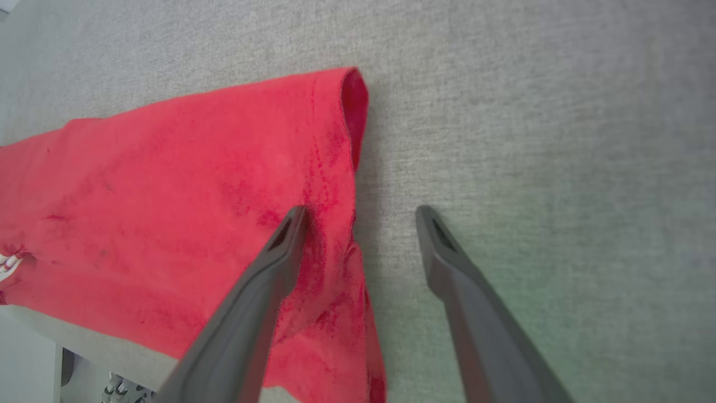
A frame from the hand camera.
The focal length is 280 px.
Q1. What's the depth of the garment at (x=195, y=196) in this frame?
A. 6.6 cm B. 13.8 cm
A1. B.

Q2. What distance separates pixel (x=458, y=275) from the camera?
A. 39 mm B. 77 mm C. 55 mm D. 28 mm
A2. B.

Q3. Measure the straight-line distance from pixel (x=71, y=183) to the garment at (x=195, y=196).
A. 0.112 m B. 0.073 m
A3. A.

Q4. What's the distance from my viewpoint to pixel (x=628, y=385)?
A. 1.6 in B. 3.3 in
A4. B.

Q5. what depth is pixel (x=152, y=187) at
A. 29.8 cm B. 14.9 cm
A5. B.

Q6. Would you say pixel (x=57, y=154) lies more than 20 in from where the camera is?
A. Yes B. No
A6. B.

